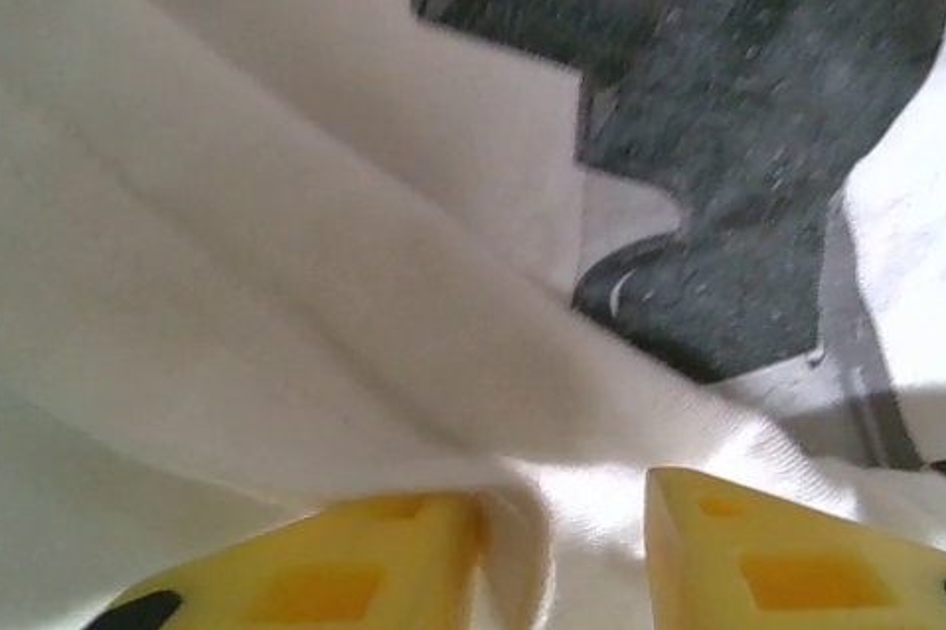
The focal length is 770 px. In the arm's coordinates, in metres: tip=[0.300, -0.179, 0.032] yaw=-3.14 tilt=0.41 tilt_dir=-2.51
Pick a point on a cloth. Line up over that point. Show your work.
Cloth: pixel (253, 230)
Going straight down, the gripper lands at: (541, 469)
Error right in the picture ≈ -0.032 m
Error up in the picture ≈ 0.034 m
Picture right, in the arm's axes = (cos(yaw), sin(yaw)) = (cos(-3.14), sin(-3.14)) = (-1.000, -0.002)
Picture up, in the arm's axes = (-sin(yaw), cos(yaw)) = (0.002, -1.000)
Move = error right × picture right + error up × picture up = -0.032 × (-1.000, -0.002) + 0.034 × (0.002, -1.000) = (0.032, -0.034) m
Goal = tip + move = (0.300, -0.179) + (0.032, -0.034) = (0.332, -0.213) m
Length of the move = √(0.032² + (-0.034)²) = 0.047 m
Lined up to begin with (within 0.02 m)? 0.047 ≥ 0.02, so no
